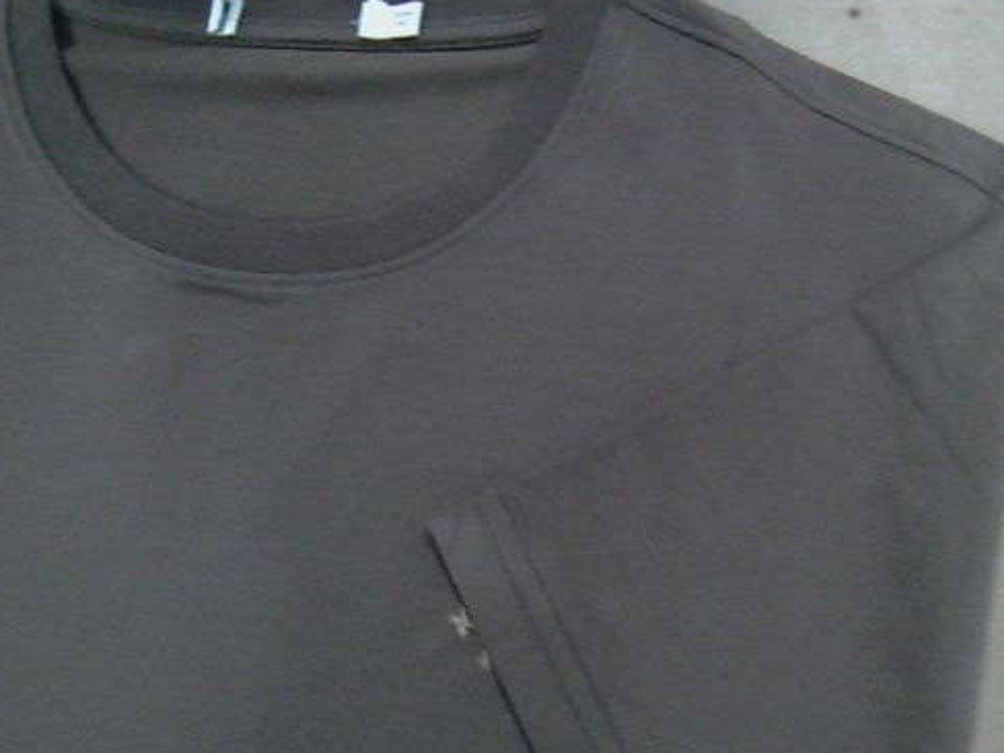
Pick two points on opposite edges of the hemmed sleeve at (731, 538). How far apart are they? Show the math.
Real size ~ 15.3 cm
Edge pixels: (440, 510), (993, 564)
Apparent size = sqrt((993 - 440)**2 + (564 - 510)**2) = 556 px
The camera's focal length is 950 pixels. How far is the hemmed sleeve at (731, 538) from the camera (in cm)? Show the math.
Depth = focal length * real size / apparent size = 950 * 15.3 / 556 = 26.1 cm
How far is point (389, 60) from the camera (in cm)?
29.8
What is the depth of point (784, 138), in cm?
28.3
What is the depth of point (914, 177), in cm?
27.6
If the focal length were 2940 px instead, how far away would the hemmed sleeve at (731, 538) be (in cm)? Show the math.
Depth = focal length * real size / apparent size = 2940 * 15.3 / 556 = 80.9 cm
